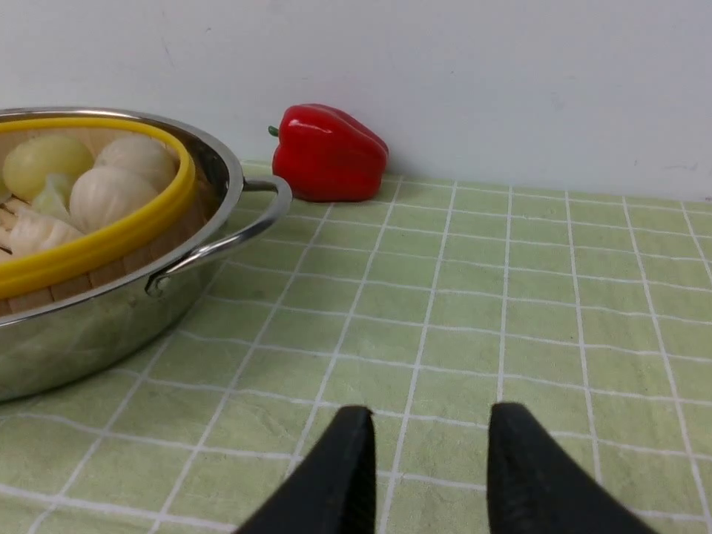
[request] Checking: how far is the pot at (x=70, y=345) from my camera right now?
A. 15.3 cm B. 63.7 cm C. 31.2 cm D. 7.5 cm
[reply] C
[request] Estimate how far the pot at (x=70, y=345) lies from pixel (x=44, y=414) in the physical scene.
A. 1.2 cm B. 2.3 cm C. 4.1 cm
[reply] C
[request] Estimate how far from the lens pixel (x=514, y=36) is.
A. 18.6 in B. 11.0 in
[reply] A
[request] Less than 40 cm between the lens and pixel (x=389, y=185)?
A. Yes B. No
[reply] B
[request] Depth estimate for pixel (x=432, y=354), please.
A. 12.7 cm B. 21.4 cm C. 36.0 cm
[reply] C
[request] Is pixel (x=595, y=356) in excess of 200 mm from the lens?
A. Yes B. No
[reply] A
